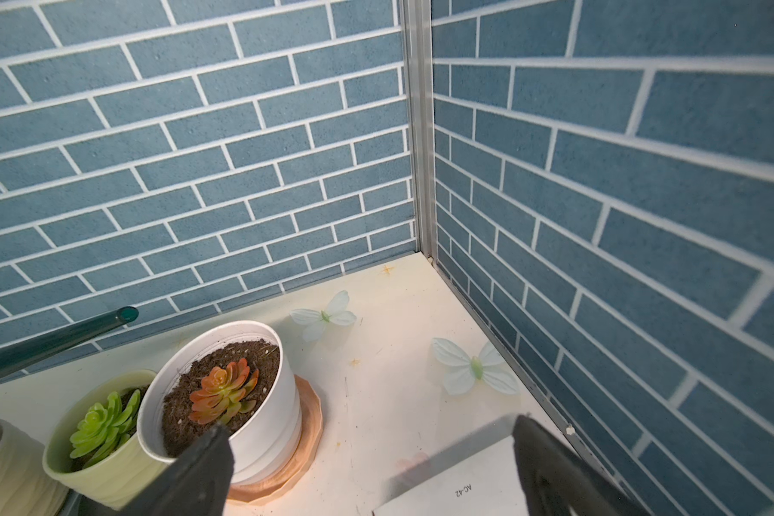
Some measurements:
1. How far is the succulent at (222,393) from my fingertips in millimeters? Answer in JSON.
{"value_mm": 229}
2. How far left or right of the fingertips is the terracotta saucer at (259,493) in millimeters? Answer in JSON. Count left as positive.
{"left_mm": 110}
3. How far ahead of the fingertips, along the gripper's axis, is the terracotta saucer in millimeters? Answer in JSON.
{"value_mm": 105}
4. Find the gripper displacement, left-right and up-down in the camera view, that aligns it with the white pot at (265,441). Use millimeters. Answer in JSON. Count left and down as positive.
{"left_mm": 90, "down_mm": 153}
